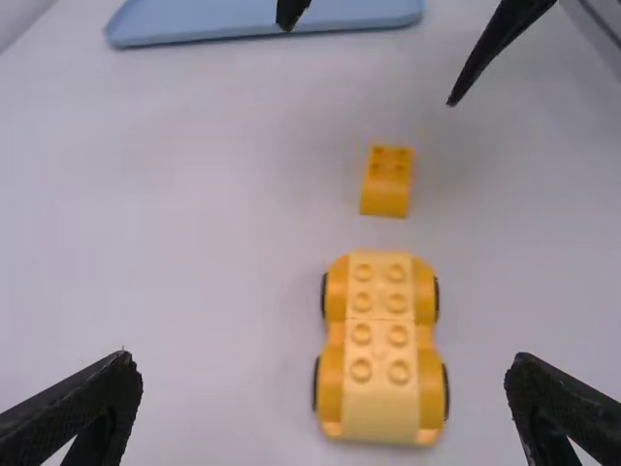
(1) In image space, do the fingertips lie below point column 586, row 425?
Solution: No.
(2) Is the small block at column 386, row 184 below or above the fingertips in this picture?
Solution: In the picture, the small block at column 386, row 184 is above the fingertips.
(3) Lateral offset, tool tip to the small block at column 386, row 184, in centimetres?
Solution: Measured sideways from the fingers, the position of the small block at column 386, row 184 is 4.3 centimetres to the right.
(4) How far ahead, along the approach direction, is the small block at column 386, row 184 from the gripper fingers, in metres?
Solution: The approach-axis offset between the TCP and the small block at column 386, row 184 is 0.165 metres.
